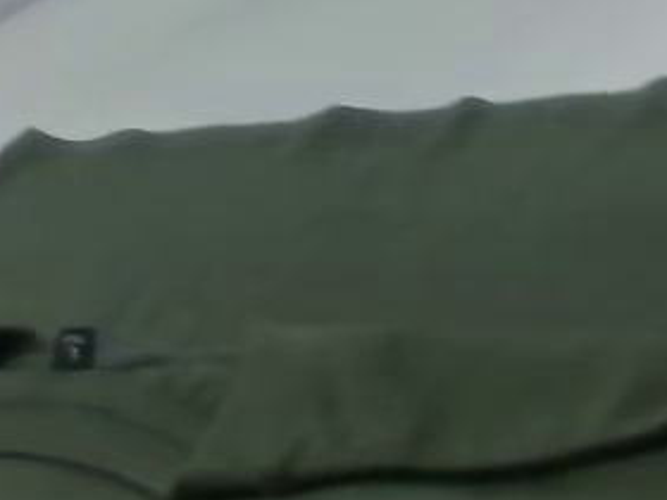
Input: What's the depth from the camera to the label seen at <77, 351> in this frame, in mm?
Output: 483 millimeters
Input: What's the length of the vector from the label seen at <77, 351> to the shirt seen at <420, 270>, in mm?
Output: 118 millimeters
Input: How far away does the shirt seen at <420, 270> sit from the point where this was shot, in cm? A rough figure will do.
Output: 48 centimeters
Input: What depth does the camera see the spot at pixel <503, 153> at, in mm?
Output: 550 millimeters
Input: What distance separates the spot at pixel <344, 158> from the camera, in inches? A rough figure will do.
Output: 24 inches
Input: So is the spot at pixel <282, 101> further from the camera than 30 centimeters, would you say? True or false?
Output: true
